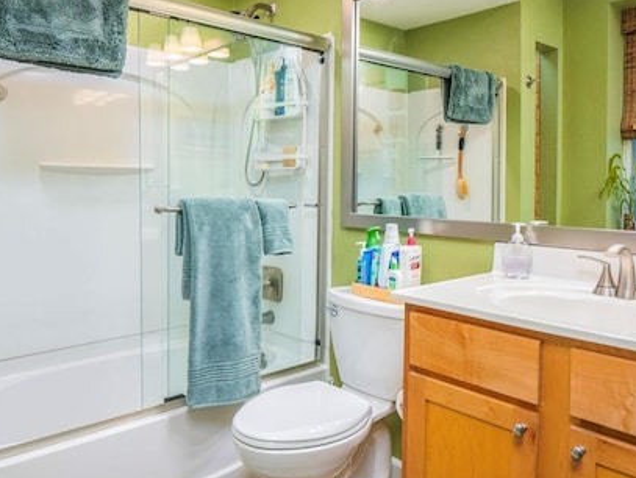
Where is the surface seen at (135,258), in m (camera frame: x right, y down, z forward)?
(-0.90, 0.09, 2.57)

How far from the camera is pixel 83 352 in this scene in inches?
96.7

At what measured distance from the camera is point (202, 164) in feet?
6.91

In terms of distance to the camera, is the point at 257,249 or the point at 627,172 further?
the point at 257,249

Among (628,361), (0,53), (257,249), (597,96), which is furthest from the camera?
(257,249)

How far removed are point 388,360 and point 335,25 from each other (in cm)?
145

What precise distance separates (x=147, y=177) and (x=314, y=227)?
30.6 inches

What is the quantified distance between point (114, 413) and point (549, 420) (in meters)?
1.45

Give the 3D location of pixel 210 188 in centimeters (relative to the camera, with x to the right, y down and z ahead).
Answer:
(-43, -20, 208)

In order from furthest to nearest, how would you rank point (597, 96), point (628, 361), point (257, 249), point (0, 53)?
1. point (257, 249)
2. point (597, 96)
3. point (0, 53)
4. point (628, 361)

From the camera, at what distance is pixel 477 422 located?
1368mm

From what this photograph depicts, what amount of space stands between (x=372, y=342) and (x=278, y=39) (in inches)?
49.9

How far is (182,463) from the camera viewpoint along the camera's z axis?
196 centimetres

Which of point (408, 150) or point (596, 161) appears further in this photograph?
point (408, 150)

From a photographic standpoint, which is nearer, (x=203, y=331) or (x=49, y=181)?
(x=203, y=331)

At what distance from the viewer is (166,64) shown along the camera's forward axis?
210 centimetres

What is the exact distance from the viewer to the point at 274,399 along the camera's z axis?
5.92 ft

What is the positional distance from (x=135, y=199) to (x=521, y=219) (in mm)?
1701

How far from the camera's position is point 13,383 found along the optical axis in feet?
7.31

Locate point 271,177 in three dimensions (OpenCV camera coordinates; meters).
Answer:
(-0.21, -0.27, 2.30)

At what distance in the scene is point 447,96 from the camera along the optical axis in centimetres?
202

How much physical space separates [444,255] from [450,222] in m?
0.13

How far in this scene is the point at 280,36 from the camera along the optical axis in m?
2.19
